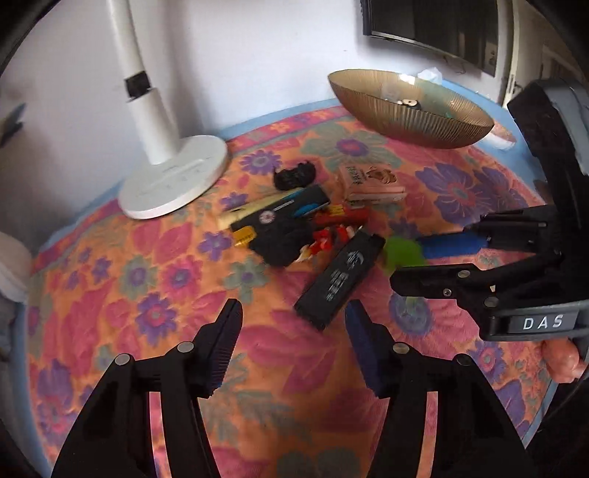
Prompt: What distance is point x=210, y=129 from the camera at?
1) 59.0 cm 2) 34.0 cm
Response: 2

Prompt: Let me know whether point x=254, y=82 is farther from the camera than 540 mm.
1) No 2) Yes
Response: 1

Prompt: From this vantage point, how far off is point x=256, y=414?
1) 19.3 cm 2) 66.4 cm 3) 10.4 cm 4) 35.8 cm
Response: 3

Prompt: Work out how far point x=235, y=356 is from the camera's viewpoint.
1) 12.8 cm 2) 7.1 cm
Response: 1

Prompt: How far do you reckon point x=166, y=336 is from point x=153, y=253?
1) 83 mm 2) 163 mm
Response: 1

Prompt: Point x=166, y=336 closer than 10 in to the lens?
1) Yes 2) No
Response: 1

